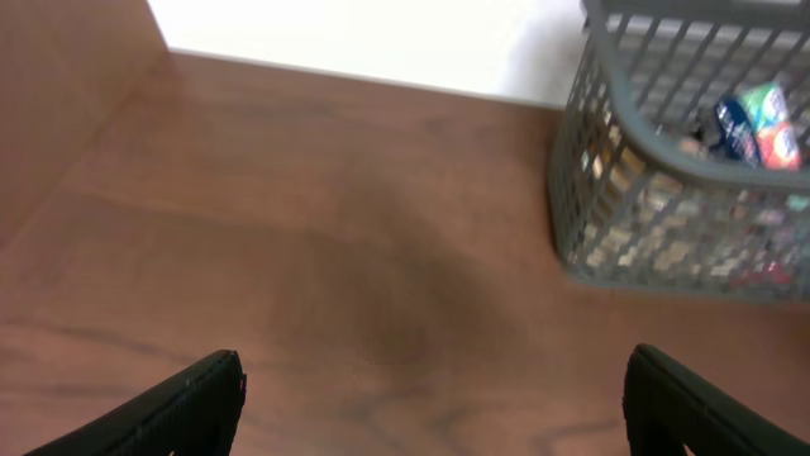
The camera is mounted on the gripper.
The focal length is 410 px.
What distance is the basket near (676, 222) from the camera at? [centimeters] Digits only. 39
Side offset from my fingertips to the basket? [centimeters] Digits only. Positive means right. 26
